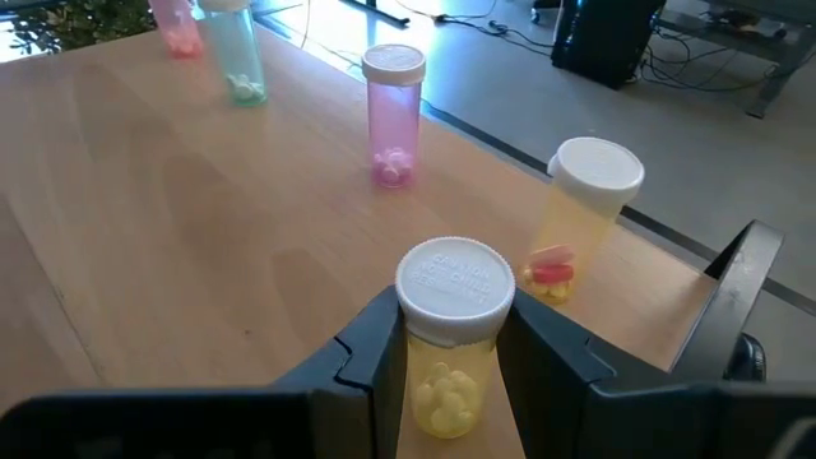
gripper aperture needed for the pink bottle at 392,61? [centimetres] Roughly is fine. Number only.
2
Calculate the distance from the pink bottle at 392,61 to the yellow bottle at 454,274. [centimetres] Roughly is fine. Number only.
11
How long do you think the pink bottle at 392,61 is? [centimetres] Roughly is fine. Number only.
6
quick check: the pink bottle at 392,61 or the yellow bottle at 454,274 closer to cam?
yellow bottle
